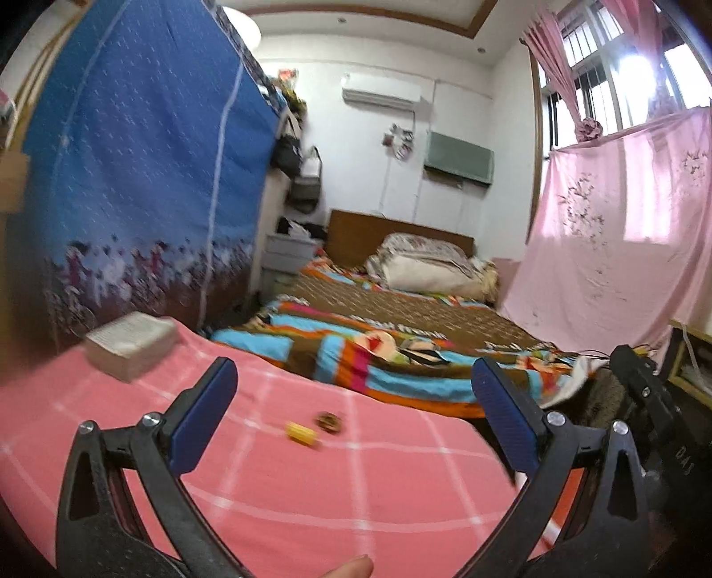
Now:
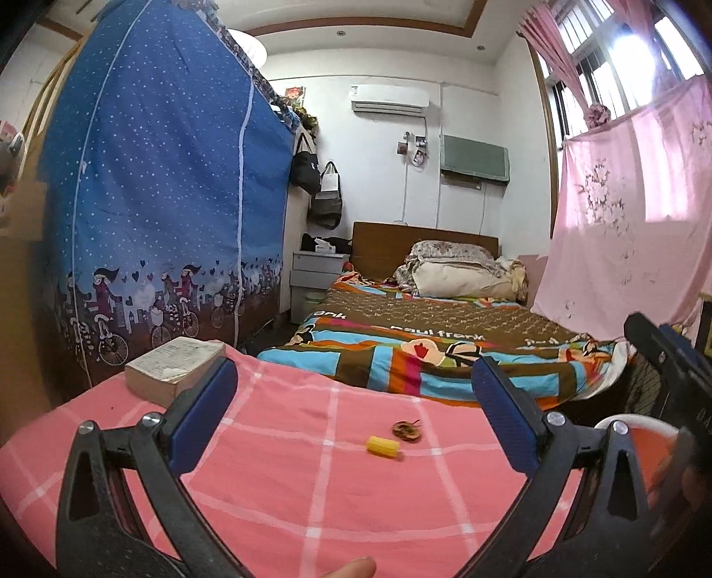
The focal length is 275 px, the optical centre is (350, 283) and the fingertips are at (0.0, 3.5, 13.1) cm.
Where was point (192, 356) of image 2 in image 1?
[144, 332]
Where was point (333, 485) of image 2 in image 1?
[249, 464]
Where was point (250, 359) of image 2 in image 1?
[197, 337]
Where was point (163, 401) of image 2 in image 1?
[117, 373]
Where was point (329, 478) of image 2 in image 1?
[247, 457]
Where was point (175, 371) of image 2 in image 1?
[128, 346]
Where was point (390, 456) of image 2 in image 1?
[308, 444]
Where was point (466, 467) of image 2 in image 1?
[381, 464]
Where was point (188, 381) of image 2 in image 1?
[138, 356]
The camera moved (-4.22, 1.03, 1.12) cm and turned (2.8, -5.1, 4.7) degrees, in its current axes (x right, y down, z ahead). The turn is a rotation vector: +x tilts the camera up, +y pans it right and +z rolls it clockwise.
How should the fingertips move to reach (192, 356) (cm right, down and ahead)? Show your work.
In image 1: (144, 332)
Lens distortion: too large to triangulate
Estimated depth ≈ 29.1 cm
Right of the camera ≈ -19.7 cm
Down from the camera ≈ 9.0 cm
From the fingertips = (right, down, depth) - fingertips = (-19.7, 9.0, 29.1) - (0.0, 3.5, 13.1) = (-19.7, 5.5, 16.0) cm
If I closed now, would that point be between the fingertips? no
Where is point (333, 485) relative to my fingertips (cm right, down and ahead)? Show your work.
In image 1: (249, 464)
Lens distortion: too large to triangulate
Estimated depth ≈ 16.9 cm
Right of the camera ≈ -1.3 cm
Down from the camera ≈ 15.5 cm
From the fingertips = (right, down, depth) - fingertips = (-1.3, 15.5, 16.9) - (0.0, 3.5, 13.1) = (-1.3, 12.0, 3.8) cm
If I closed now, would that point be between the fingertips? no
